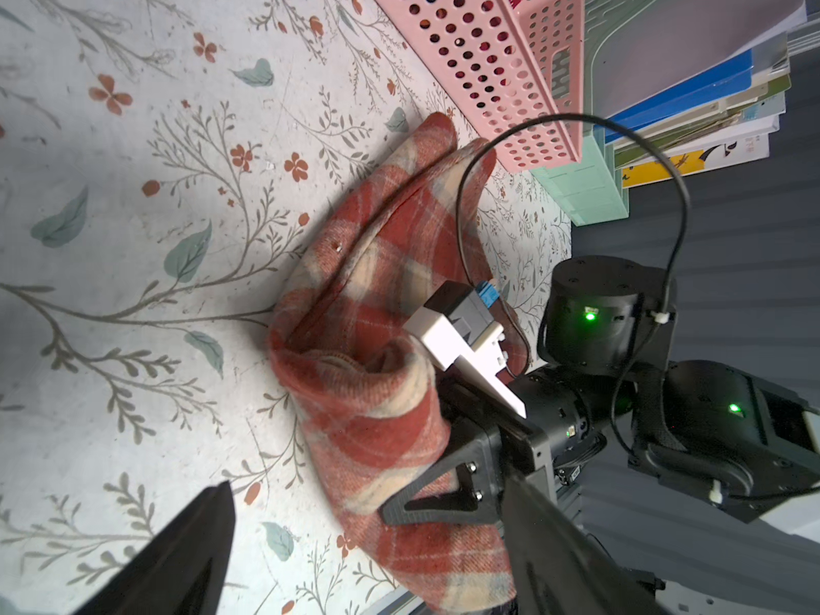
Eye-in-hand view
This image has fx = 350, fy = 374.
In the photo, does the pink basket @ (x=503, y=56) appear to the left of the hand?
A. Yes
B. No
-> B
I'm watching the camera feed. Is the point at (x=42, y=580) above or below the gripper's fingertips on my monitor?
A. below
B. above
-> A
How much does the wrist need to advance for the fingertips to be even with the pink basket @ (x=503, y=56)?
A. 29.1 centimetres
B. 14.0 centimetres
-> A
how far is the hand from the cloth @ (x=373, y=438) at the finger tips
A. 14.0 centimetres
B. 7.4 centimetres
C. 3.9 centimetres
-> B
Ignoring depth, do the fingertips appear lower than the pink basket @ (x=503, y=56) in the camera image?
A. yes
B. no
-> A
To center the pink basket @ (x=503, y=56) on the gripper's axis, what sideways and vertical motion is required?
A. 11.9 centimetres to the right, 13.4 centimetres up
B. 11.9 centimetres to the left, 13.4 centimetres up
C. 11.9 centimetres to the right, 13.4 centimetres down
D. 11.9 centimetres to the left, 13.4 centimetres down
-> A
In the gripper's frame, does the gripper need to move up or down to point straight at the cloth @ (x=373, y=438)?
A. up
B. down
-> B
